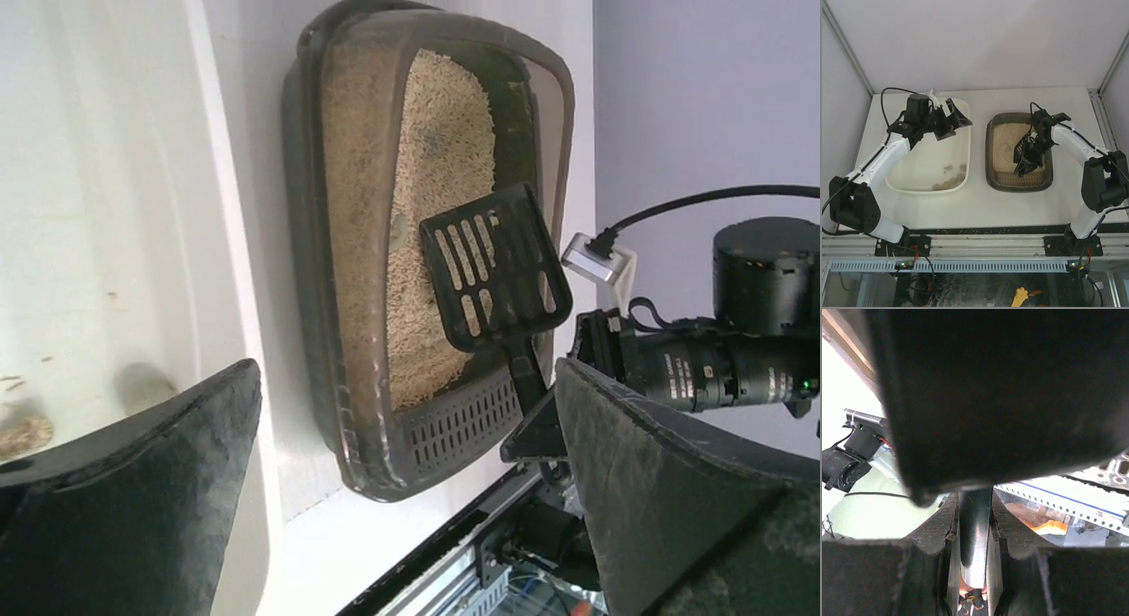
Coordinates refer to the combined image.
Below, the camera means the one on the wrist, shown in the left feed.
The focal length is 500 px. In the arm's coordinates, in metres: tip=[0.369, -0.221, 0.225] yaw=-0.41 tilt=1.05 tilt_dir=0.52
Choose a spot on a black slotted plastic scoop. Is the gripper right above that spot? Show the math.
Black slotted plastic scoop: pixel (493, 263)
Spot straight below the gripper: (168, 319)
Offset right in the picture ≈ 0.221 m
Offset up in the picture ≈ 0.026 m
Picture right, in the arm's axes = (cos(yaw), sin(yaw)) = (cos(-0.41), sin(-0.41)) = (0.917, -0.399)
Picture up, in the arm's axes = (-sin(yaw), cos(yaw)) = (0.399, 0.917)
Move = offset right × picture right + offset up × picture up = 0.221 × (0.917, -0.399) + 0.026 × (0.399, 0.917) = (0.213, -0.064) m
New position = tip + move = (0.369, -0.221) + (0.213, -0.064) = (0.582, -0.285) m
Length of the move = √(0.213² + (-0.064)²) = 0.222 m
Lined up (within 0.02 m)? 0.222 ≥ 0.02, so no
